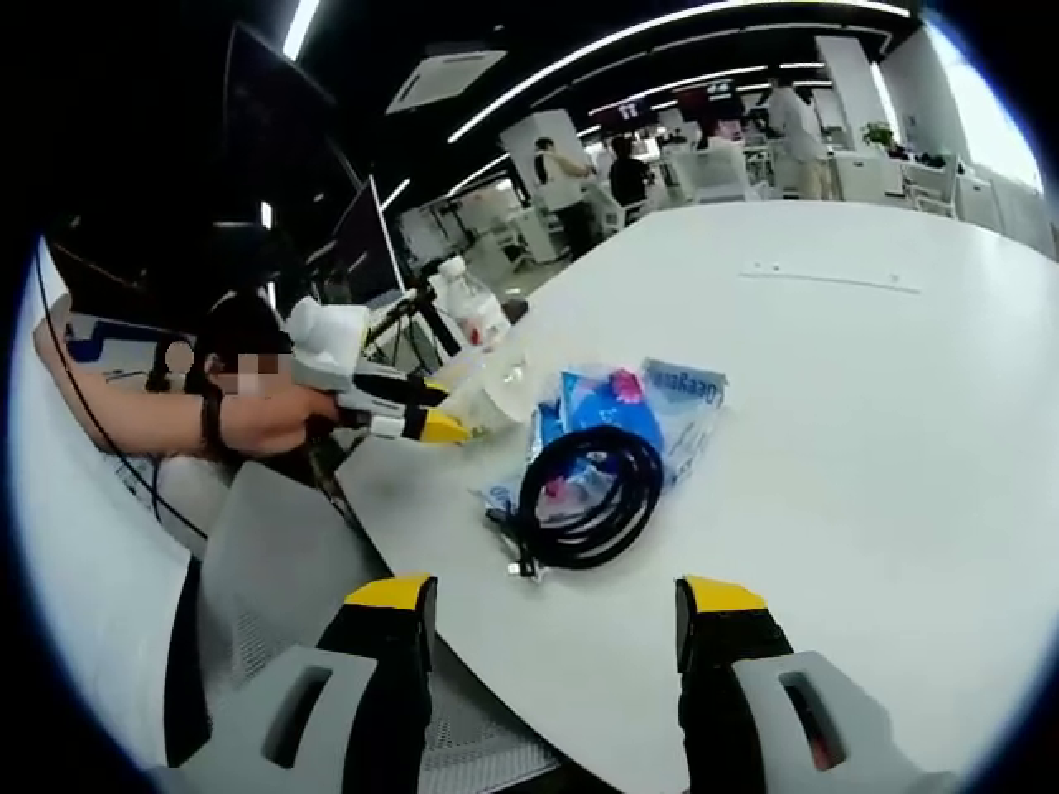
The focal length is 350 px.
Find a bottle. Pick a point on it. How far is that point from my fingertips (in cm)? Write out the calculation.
Where the fingertips would meet: pixel (576, 557), depth ≈ 12.8 cm
Bottle: pixel (472, 305), depth ≈ 40.0 cm
Forward = object depth - fingertip depth = 40.0 - 12.8 = 27.2 cm
Right of the fingertips ≈ -10.1 cm
Down from the fingertips ≈ -18.8 cm
Distance = √(forward² + right² + down²) = √(27.2² + (-10.1)² + (-18.8)²) = 34.6 cm
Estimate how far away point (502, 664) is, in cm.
18.4
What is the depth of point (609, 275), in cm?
64.0
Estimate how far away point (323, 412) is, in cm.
27.3
